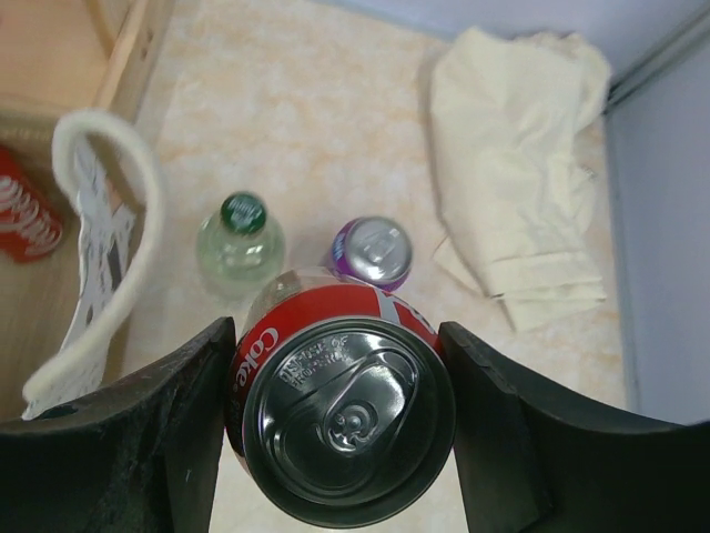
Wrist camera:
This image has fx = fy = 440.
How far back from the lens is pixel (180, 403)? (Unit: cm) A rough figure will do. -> 10cm
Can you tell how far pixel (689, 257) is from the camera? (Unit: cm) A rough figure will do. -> 50cm
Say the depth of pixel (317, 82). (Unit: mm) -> 496mm
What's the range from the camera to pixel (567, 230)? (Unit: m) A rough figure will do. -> 0.50m
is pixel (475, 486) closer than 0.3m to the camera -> yep
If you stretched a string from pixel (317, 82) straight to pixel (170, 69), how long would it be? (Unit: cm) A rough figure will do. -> 16cm
